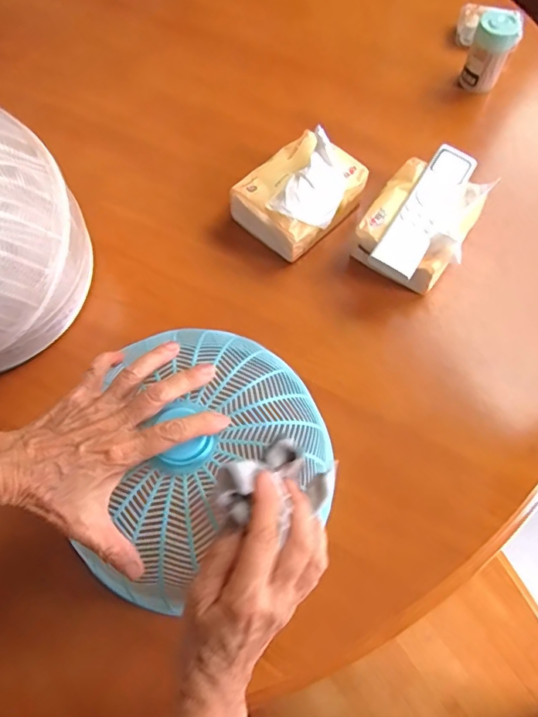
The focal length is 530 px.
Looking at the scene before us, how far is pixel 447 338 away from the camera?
1.805 ft

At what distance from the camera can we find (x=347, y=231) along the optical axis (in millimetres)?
611

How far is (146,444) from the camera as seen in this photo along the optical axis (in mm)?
370

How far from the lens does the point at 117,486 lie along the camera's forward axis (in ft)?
1.240

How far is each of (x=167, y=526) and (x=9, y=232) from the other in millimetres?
254

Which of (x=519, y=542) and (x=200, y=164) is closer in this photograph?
(x=200, y=164)

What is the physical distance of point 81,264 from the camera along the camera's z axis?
52.4cm

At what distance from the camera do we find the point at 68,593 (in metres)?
0.449

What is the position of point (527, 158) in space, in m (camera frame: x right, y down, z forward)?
(0.322, -0.249, 0.658)

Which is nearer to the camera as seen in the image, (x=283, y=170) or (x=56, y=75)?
(x=283, y=170)

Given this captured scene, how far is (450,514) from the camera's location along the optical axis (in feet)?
1.527

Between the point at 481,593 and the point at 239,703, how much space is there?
504 mm

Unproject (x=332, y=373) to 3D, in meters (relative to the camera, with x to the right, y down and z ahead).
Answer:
(0.064, 0.015, 0.528)

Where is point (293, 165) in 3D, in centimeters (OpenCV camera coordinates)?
(2.6, -20.6, 56.5)

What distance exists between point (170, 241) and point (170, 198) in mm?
64

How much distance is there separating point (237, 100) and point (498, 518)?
59.8 cm

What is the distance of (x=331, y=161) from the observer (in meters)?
0.554

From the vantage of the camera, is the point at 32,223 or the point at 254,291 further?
the point at 254,291

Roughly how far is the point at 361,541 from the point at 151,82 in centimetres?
65.2

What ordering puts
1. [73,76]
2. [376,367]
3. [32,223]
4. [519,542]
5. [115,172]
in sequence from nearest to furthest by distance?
[32,223] → [376,367] → [115,172] → [73,76] → [519,542]

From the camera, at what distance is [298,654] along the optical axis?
1.390ft

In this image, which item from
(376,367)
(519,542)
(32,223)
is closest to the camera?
(32,223)

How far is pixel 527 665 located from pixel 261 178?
2.242 ft
